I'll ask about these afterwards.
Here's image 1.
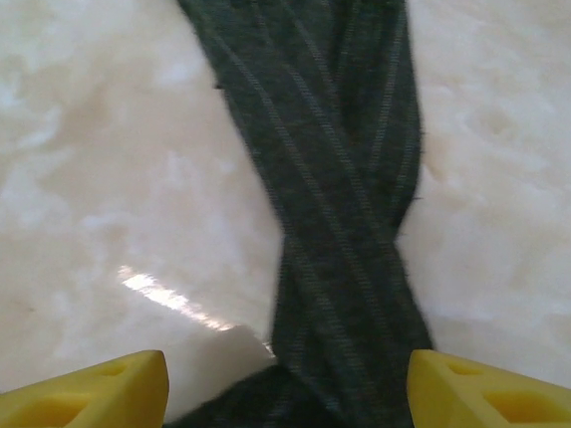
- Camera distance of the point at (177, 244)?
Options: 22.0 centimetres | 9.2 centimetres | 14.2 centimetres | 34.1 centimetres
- 14.2 centimetres
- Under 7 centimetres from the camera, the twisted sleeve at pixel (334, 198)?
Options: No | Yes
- No
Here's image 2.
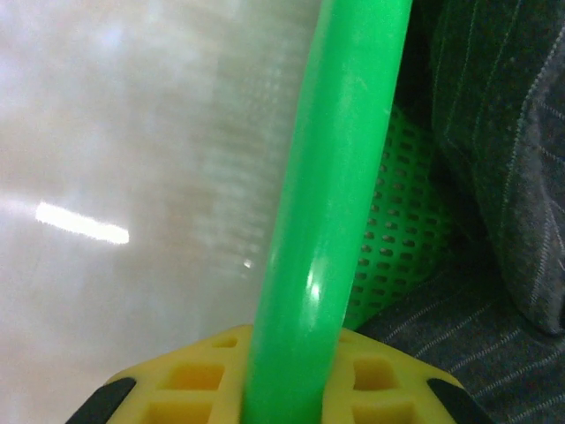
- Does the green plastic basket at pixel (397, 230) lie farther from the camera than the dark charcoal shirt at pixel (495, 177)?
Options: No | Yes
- Yes
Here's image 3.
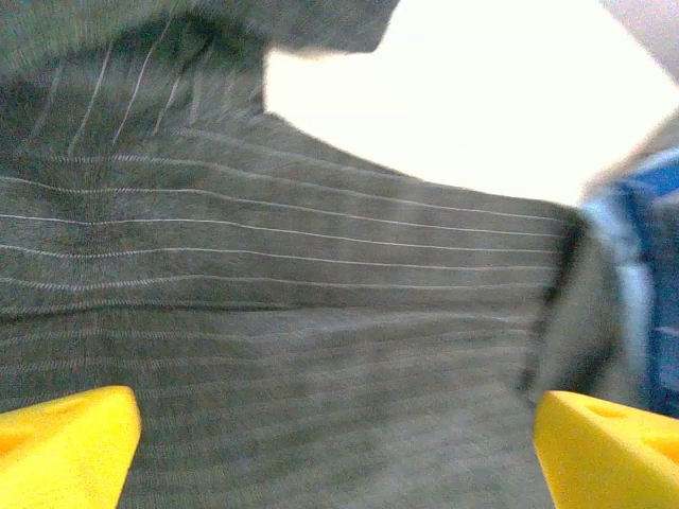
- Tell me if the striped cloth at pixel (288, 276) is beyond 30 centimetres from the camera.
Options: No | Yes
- No
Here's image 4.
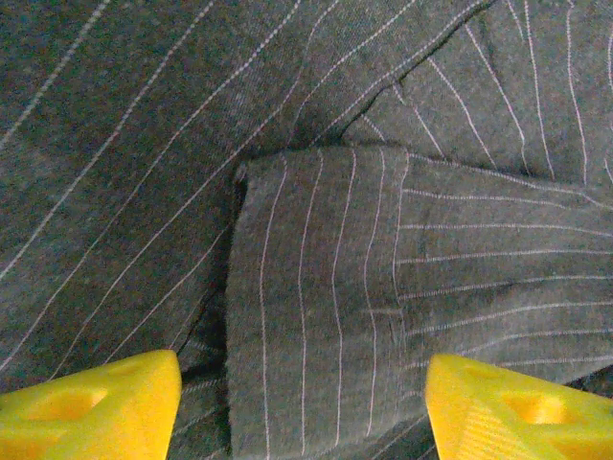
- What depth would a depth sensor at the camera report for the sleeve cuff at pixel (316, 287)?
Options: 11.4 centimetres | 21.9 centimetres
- 11.4 centimetres
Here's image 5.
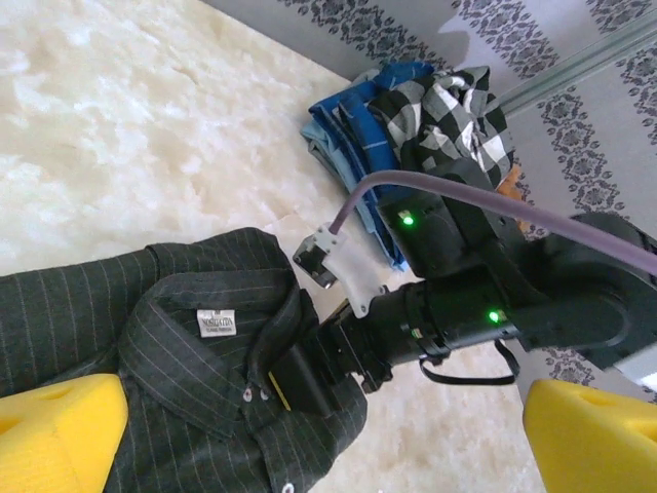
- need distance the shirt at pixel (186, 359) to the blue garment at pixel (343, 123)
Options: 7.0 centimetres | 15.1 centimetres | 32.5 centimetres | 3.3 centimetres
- 32.5 centimetres
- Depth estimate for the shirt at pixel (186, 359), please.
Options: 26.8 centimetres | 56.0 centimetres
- 26.8 centimetres
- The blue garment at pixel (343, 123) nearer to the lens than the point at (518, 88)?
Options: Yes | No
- Yes
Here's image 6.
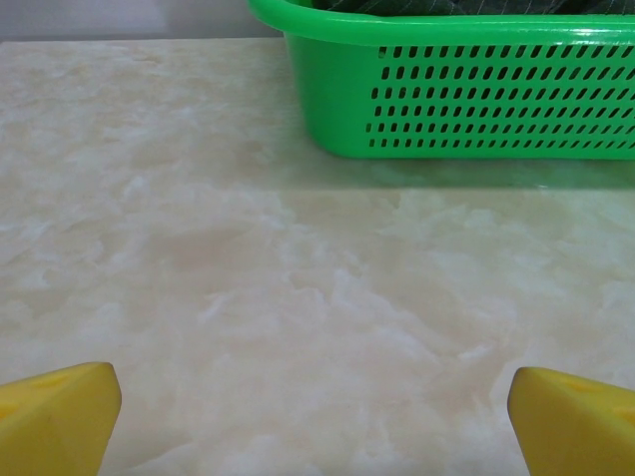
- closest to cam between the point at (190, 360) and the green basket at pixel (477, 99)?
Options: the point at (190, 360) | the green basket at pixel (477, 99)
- the point at (190, 360)
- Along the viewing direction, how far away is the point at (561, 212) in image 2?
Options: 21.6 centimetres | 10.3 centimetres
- 10.3 centimetres
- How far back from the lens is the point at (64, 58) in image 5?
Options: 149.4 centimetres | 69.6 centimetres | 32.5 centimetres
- 32.5 centimetres
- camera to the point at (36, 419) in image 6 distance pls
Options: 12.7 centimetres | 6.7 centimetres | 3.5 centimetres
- 6.7 centimetres
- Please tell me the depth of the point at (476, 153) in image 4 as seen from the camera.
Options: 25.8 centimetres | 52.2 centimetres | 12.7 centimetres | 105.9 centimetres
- 12.7 centimetres
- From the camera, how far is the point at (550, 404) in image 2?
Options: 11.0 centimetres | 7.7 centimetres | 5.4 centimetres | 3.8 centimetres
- 11.0 centimetres
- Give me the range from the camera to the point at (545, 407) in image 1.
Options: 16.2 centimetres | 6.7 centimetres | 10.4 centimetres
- 6.7 centimetres
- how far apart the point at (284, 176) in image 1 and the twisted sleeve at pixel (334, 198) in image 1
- 1.9 centimetres.
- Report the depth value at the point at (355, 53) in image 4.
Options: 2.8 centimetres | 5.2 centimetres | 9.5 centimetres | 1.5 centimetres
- 9.5 centimetres
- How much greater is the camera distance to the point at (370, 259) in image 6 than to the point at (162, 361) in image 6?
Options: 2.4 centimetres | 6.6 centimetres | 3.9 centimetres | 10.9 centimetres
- 3.9 centimetres
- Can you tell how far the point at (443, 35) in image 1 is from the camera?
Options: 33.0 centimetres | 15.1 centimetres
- 15.1 centimetres
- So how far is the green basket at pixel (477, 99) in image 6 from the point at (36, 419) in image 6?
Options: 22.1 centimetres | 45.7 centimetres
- 22.1 centimetres
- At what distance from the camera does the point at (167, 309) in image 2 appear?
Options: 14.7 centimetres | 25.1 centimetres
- 14.7 centimetres
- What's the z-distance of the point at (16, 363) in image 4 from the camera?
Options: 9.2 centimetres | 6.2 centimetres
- 9.2 centimetres
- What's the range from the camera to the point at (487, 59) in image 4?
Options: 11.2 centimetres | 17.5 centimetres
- 11.2 centimetres
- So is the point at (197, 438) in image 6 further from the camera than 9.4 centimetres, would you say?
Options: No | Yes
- Yes
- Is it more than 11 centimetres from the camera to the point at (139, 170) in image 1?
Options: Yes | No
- Yes
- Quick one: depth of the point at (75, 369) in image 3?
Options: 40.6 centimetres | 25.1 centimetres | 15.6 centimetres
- 15.6 centimetres
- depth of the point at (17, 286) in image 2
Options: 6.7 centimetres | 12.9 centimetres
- 12.9 centimetres
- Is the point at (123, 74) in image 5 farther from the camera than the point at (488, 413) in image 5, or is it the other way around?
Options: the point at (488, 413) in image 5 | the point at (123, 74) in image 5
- the point at (488, 413) in image 5
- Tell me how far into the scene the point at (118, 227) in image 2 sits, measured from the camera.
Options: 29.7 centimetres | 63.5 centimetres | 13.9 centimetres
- 13.9 centimetres
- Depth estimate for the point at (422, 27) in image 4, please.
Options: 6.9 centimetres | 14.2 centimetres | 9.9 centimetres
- 9.9 centimetres
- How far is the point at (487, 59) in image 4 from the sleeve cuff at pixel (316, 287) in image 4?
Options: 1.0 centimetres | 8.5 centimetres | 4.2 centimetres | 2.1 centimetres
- 8.5 centimetres
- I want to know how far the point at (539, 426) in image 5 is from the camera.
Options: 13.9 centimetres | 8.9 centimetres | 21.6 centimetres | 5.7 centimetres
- 8.9 centimetres
